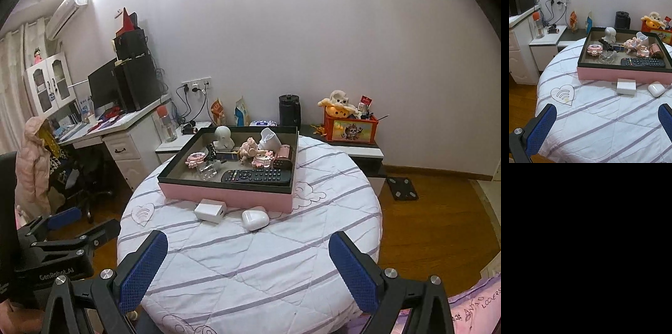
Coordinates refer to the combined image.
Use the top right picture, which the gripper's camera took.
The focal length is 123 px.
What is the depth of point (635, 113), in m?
0.272
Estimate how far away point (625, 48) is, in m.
0.466
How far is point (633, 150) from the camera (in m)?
0.205
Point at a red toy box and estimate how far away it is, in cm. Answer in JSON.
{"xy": [661, 32], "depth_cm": 109.1}
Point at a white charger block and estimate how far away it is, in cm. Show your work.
Position in the image: (626, 86)
Edge pixels: (616, 86), (636, 87)
Size in the image = sqrt((636 - 616)^2 + (87 - 86)^2) = 20 px
Actual size: about 5.1 cm
Distance from the camera = focal length * actual size / size in the image = 123 * 5.1 / 20 = 31.4 cm
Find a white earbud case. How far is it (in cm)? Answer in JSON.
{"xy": [655, 89], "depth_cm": 31.1}
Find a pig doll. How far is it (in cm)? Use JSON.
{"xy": [629, 45], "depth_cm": 43.0}
